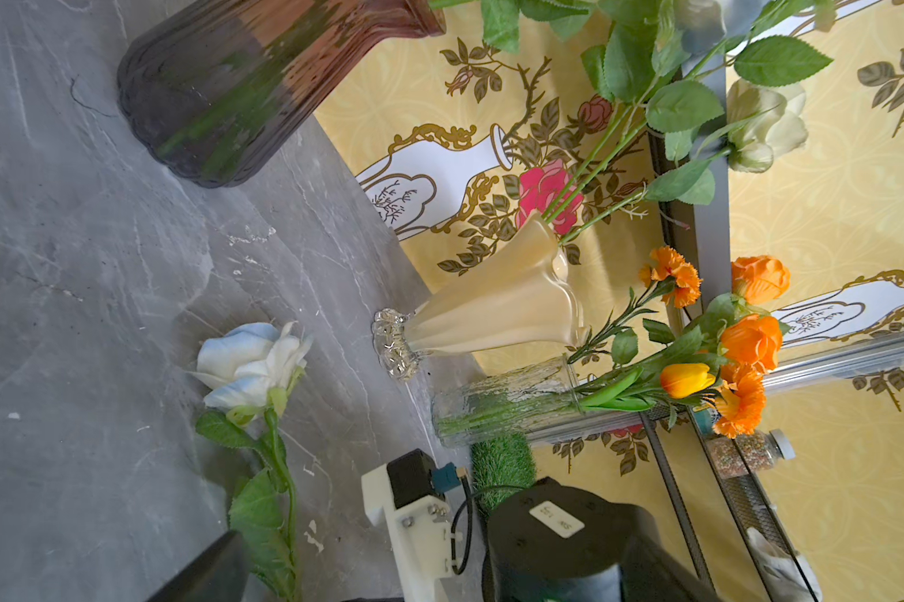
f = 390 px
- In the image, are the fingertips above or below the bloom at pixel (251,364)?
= below
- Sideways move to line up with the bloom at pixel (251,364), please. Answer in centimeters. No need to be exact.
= 11 left
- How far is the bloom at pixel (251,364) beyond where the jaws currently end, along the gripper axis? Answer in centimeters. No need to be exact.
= 14
